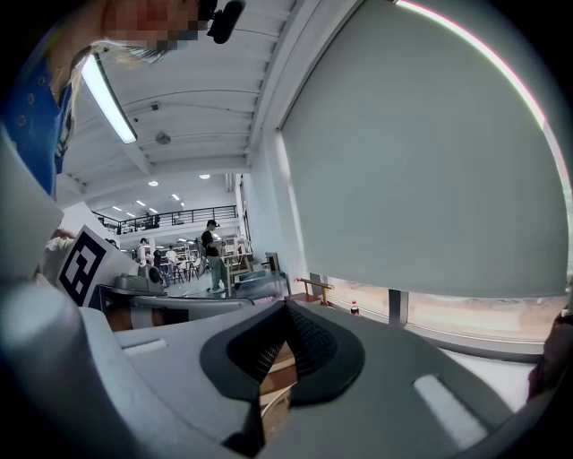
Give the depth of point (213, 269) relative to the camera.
258 cm
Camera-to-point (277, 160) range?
151 cm
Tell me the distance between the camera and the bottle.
78 cm
